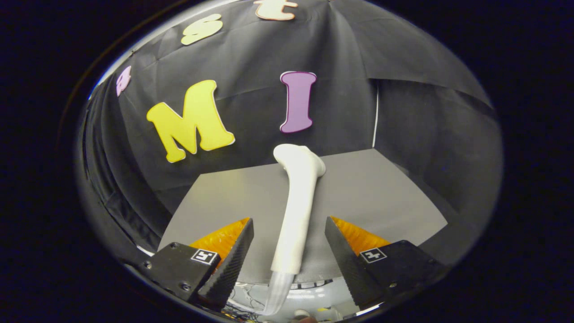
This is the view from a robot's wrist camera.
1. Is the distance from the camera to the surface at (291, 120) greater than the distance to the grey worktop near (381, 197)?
Yes.
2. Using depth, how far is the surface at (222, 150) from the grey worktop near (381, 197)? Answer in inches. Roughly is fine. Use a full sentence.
As the crow flies, the surface at (222, 150) to the grey worktop near (381, 197) is 23 in.
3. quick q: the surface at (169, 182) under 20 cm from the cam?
No.
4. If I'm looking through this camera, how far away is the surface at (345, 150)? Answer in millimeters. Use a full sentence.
In this image, the depth of the surface at (345, 150) is roughly 671 mm.
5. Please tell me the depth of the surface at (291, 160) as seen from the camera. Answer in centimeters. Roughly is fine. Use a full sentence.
The depth of the surface at (291, 160) is 27 cm.
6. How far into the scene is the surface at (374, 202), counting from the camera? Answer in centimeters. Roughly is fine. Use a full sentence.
The surface at (374, 202) is at a depth of 21 cm.
